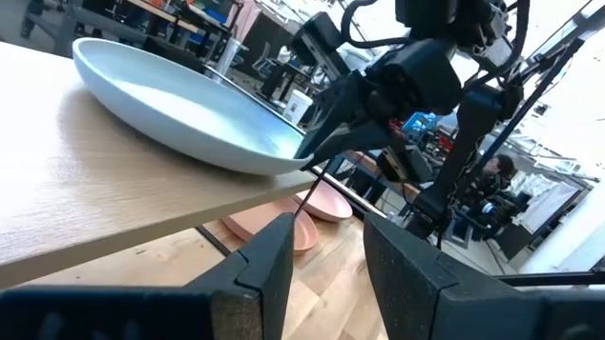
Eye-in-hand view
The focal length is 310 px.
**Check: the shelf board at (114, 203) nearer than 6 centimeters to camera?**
No.

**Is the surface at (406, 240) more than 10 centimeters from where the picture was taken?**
No.

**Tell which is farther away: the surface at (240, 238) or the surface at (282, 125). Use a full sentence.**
Comparing the surface at (282, 125) and the surface at (240, 238), the more distant object is the surface at (240, 238).

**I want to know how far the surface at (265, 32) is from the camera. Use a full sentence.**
Seen from the camera, the surface at (265, 32) lies at a depth of 457.5 centimeters.

